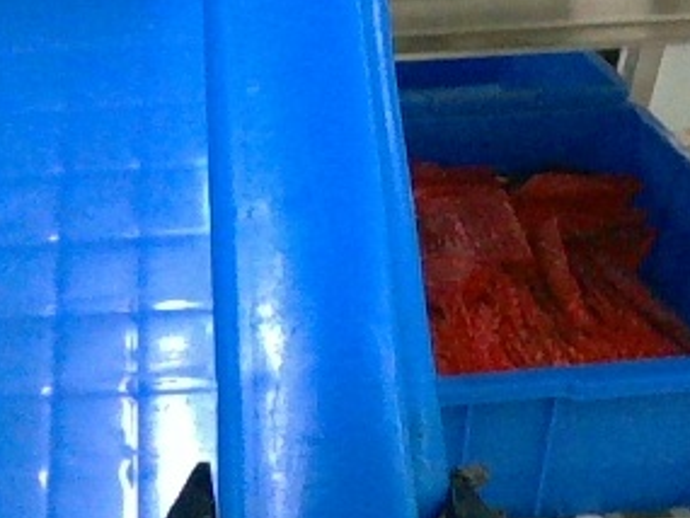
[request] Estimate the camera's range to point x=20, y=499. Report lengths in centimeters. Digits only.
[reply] 23
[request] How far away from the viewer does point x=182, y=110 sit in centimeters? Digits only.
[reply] 28
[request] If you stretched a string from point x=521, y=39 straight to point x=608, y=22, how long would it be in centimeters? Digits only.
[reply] 4
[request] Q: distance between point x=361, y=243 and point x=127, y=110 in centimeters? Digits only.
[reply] 20
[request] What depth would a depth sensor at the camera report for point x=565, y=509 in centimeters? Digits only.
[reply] 86
